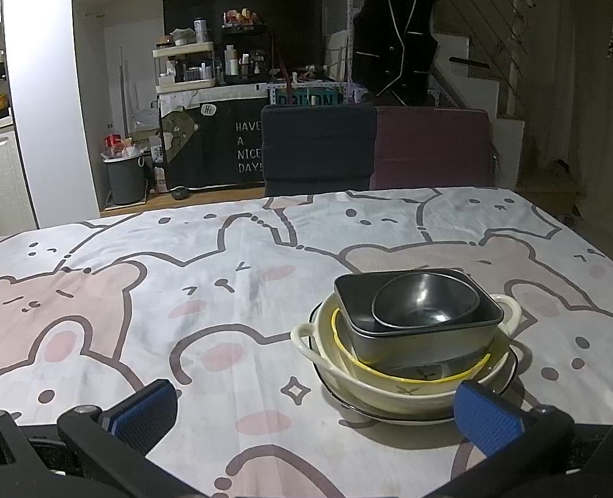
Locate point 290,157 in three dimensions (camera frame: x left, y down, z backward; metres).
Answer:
(0.055, -0.311, -1.410)

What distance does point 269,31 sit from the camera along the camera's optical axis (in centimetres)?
222.2

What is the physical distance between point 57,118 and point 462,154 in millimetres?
2247

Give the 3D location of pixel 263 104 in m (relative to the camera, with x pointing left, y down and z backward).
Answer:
(0.234, -0.784, -2.185)

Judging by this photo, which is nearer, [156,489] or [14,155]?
[156,489]

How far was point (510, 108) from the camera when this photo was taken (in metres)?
2.344

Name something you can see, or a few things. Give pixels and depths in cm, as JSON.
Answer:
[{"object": "cream two-handled bowl", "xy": [373, 390], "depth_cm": 30.5}, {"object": "dark-rimmed plate", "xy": [390, 416], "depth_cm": 32.3}, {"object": "yellow-rimmed bowl", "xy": [407, 373], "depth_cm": 31.9}, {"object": "round steel bowl", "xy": [424, 306], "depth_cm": 36.9}, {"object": "bear-print tablecloth", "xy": [103, 303], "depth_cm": 52.2}, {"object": "dark square dish", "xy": [430, 342], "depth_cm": 31.1}]

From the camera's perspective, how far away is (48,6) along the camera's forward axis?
162.4 centimetres

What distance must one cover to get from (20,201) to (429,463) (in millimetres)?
2598

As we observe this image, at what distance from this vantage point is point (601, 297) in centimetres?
49.8

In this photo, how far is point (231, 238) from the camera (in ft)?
2.248

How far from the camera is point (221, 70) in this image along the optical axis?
216.5cm

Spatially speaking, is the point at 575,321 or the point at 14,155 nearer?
the point at 575,321

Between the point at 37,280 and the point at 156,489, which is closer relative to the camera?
the point at 156,489

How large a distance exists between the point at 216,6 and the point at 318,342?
242.8 cm

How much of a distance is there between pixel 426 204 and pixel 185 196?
1.801 metres

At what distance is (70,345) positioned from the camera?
1.452 feet

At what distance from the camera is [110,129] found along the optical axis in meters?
2.336
